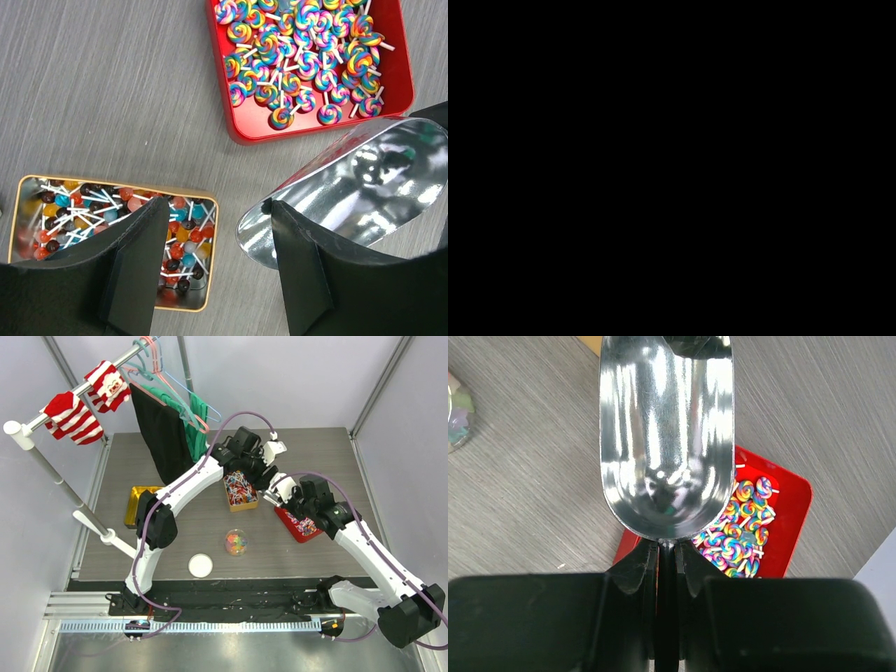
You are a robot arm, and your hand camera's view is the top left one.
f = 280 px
the spot at (107, 27) distance from lens	304 mm
the red tray at (246, 126) distance from lens	311 mm
the scoop at (350, 189) distance from lens	161 mm
the gold tin at (183, 246) distance from lens	303 mm
